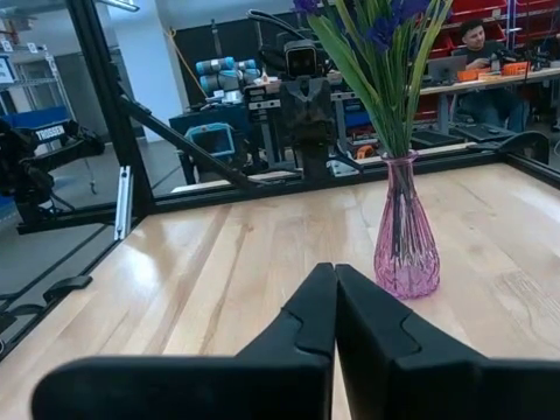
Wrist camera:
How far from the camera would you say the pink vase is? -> roughly 37 centimeters
